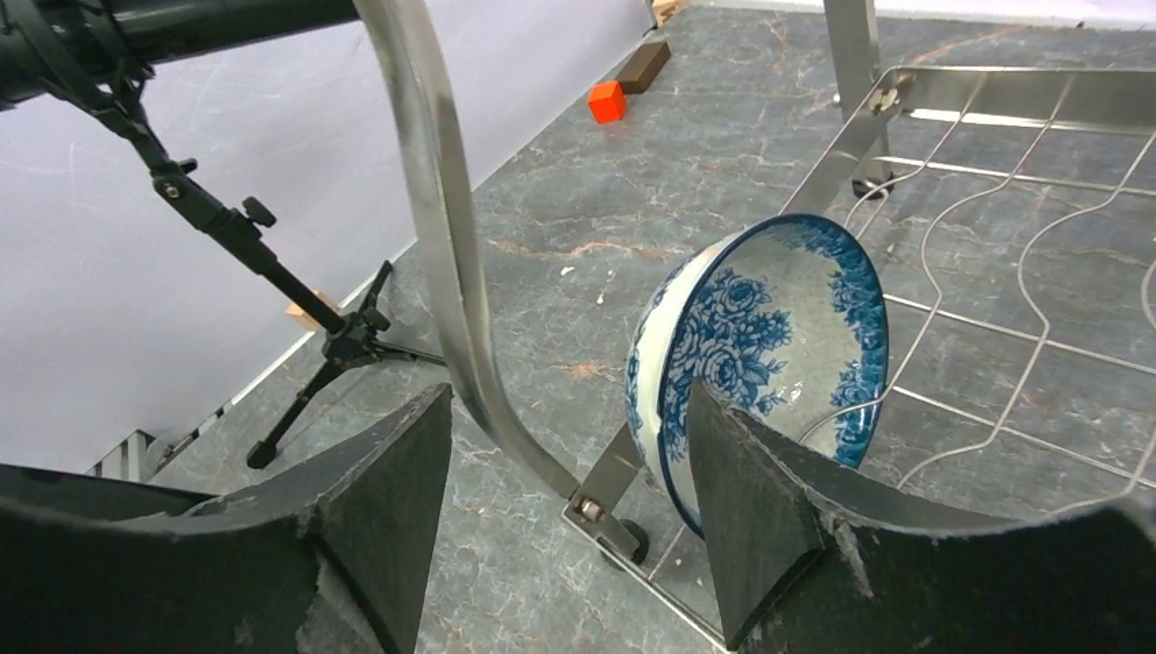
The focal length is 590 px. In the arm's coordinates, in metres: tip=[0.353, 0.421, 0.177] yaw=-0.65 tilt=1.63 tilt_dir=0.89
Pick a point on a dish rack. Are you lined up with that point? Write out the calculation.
Dish rack: pixel (1093, 255)
Going straight down, the gripper lands at: (717, 595)
Gap right in the image ≈ 0.205 m
Gap up in the image ≈ 0.124 m
Image right, in the arm's axes = (cos(yaw), sin(yaw)) = (cos(-0.65), sin(-0.65)) = (0.796, -0.605)
Image up, in the arm's axes = (-sin(yaw), cos(yaw)) = (0.605, 0.796)
Move = gap right × image right + gap up × image up = 0.205 × (0.796, -0.605) + 0.124 × (0.605, 0.796) = (0.238, -0.025) m
Target = tip + move = (0.353, 0.421) + (0.238, -0.025) = (0.591, 0.396) m
Length of the move = √(0.238² + (-0.025)²) = 0.239 m
Lined up (within 0.02 m)? 0.239 ≥ 0.02, so no
